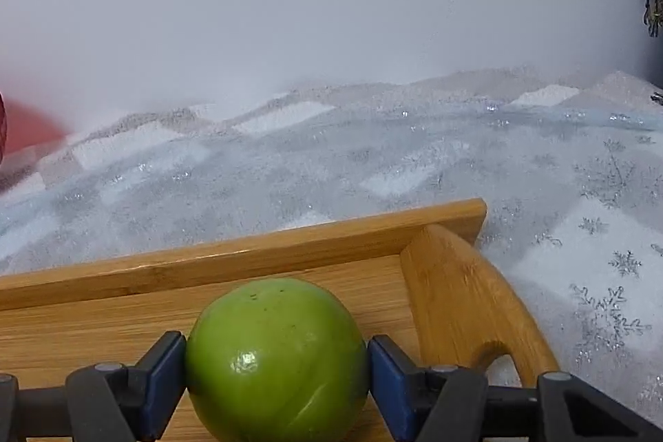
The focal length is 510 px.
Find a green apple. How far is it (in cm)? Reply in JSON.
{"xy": [277, 356], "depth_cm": 12.1}
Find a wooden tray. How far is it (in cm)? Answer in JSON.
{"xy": [412, 278], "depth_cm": 21.4}
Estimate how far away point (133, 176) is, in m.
0.39
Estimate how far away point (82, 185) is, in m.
0.39
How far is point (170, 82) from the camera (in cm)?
54.7
